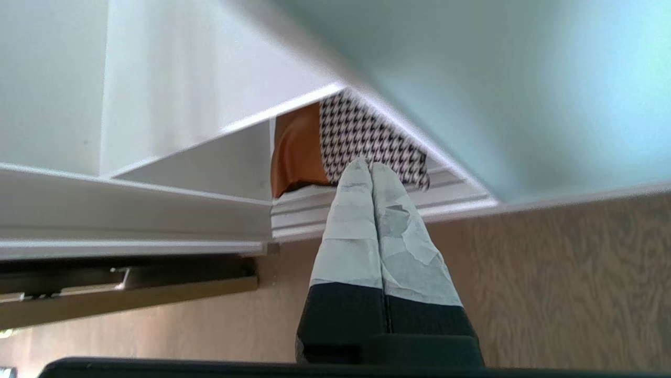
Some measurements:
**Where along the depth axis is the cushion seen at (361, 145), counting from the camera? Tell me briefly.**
The camera is 71 centimeters from the cushion seen at (361, 145).

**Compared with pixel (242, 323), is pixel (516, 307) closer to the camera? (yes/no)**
yes

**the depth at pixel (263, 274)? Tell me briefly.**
Somewhere near 106 centimeters.

